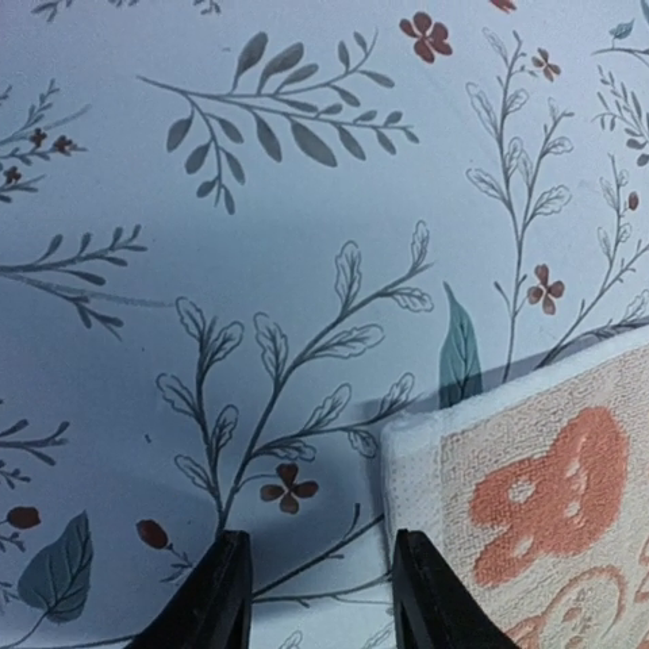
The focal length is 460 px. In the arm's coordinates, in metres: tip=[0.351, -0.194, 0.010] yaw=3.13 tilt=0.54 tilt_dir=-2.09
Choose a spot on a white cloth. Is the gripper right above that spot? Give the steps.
White cloth: at (299, 203)
Where the gripper would land: (314, 536)
Error right in the picture ≈ -0.003 m
Error up in the picture ≈ 0.078 m
Picture right, in the arm's axes = (cos(yaw), sin(yaw)) = (cos(3.13), sin(3.13)) = (-1.000, 0.012)
Picture up, in the arm's axes = (-sin(yaw), cos(yaw)) = (-0.012, -1.000)
Move = error right × picture right + error up × picture up = -0.003 × (-1.000, 0.012) + 0.078 × (-0.012, -1.000) = (0.002, -0.078) m
Target = tip + move = (0.351, -0.194) + (0.002, -0.078) = (0.353, -0.272) m
Length of the move = √(0.002² + (-0.078)²) = 0.078 m
Lined up (within 0.02 m)? 0.078 ≥ 0.02, so no
